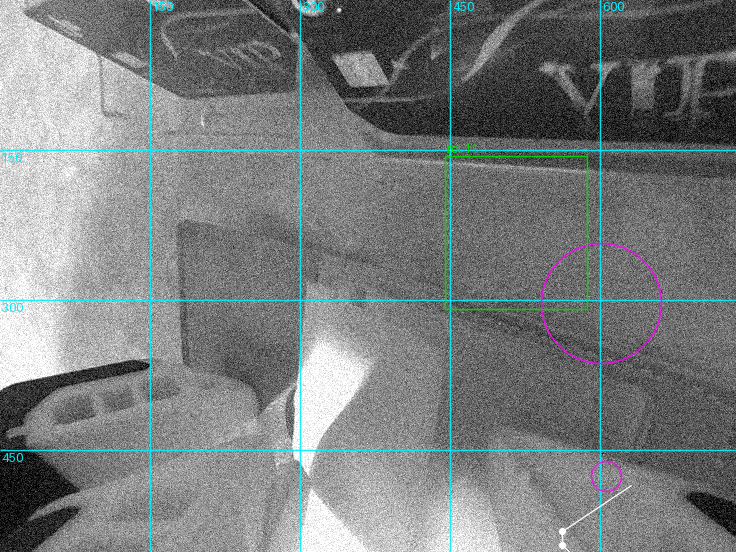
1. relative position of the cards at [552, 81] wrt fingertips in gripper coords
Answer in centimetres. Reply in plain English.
The displacement from the fingertips to the cards at [552, 81] in the end-effector frame is 2.8 cm right, 7.1 cm up and 1.2 cm forward.
